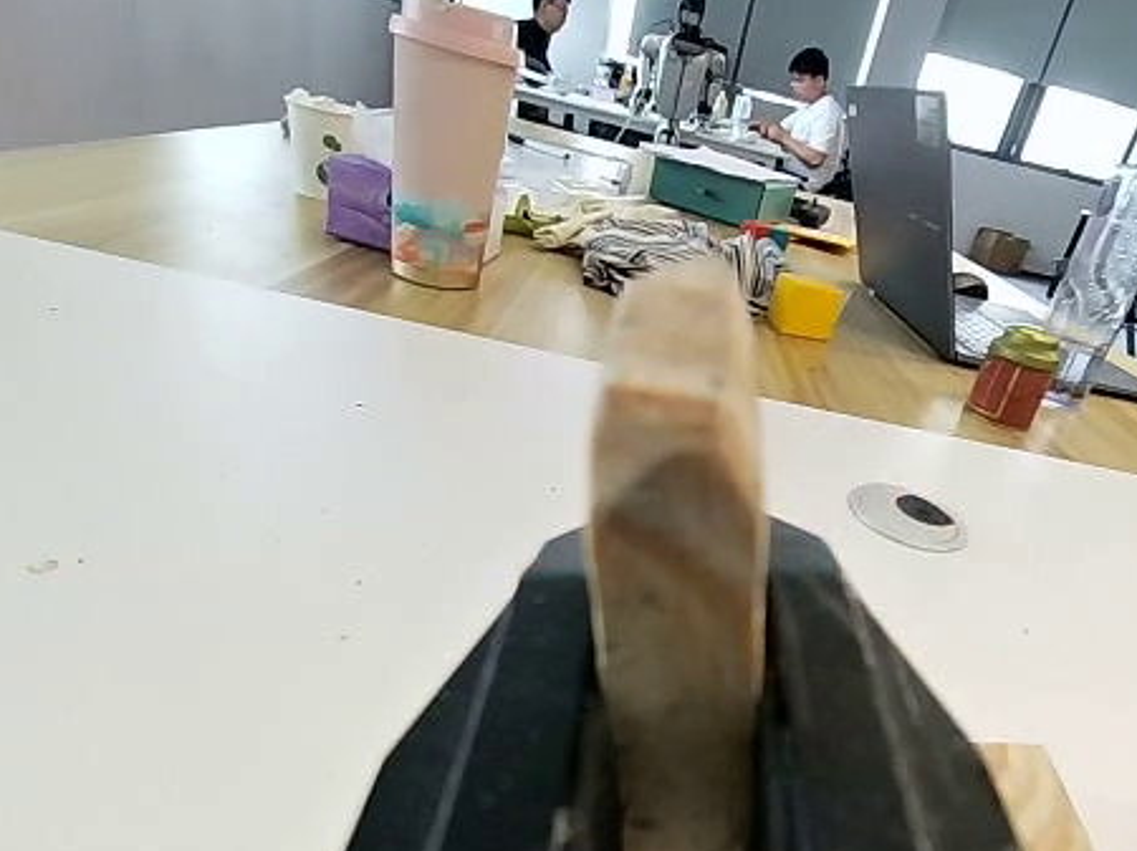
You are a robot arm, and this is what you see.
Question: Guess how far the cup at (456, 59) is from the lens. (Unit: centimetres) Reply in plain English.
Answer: The cup at (456, 59) lies at roughly 47.8 centimetres from the camera.

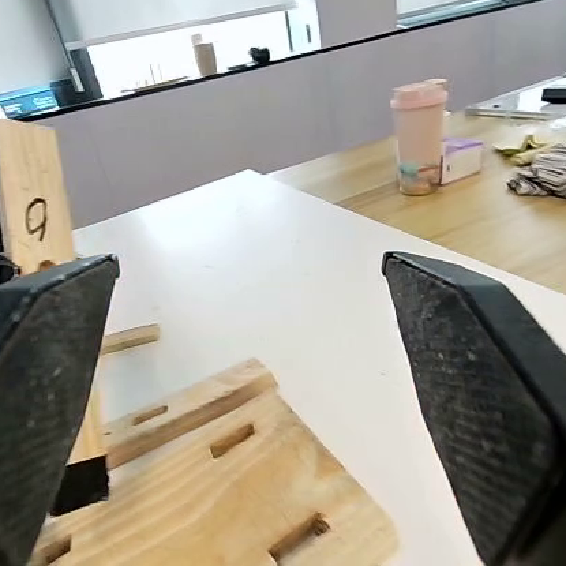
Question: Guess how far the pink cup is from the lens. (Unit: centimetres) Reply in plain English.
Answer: The pink cup lies at roughly 66.7 centimetres from the camera.

